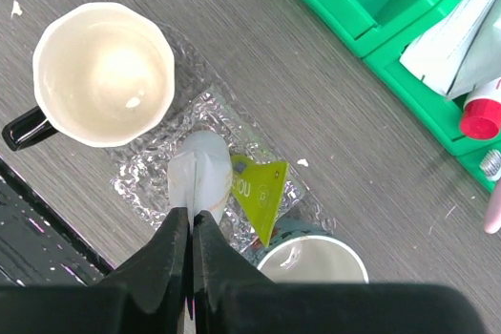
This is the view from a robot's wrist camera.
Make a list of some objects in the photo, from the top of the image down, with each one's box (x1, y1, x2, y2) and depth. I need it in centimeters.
1. white mug: [2, 3, 175, 151]; 33.6 cm
2. clear plastic wrap: [108, 25, 333, 253]; 27.6 cm
3. yellow-green plastic piece: [232, 155, 288, 246]; 24.4 cm
4. white mug: [257, 235, 368, 283]; 36.8 cm

